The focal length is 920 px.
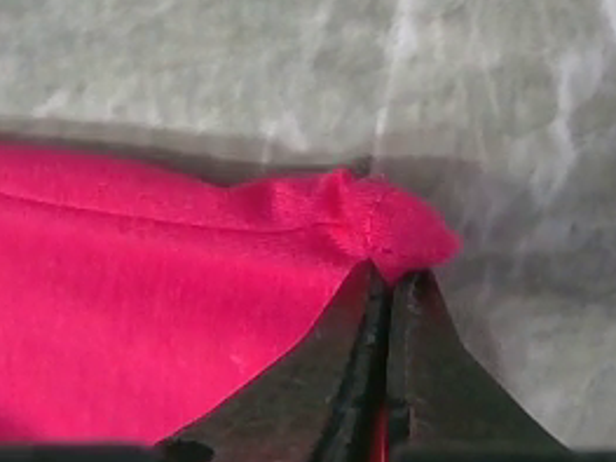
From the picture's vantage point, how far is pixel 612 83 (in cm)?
13.5

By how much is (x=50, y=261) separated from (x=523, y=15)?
93 millimetres

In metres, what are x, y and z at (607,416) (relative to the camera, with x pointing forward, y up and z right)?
(0.159, -0.033, 0.053)

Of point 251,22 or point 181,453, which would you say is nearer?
point 181,453

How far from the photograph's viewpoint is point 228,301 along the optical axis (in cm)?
16.3

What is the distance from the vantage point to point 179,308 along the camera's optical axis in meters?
0.166

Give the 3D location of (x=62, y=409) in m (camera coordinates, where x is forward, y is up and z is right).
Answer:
(0.181, -0.033, -0.045)

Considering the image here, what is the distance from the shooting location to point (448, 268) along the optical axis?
15.5 cm

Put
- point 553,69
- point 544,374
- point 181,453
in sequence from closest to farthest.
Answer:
point 181,453
point 553,69
point 544,374

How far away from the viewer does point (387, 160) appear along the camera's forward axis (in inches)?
5.90

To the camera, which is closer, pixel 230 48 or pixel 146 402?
pixel 230 48

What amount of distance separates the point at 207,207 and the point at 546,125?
0.058 meters

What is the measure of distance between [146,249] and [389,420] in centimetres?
8.5

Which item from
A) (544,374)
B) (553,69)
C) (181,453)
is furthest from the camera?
(544,374)

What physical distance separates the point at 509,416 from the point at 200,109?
3.42 inches

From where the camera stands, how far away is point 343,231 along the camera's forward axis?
152 mm

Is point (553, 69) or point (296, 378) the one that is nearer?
point (296, 378)

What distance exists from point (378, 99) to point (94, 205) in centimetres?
5.3

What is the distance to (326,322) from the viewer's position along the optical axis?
0.117 metres

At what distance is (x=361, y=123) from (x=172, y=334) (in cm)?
5.2

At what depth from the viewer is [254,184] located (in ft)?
0.514

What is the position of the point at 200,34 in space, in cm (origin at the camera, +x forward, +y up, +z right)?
(15.0, 3.2, -1.7)

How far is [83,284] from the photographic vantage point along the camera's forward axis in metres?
0.169
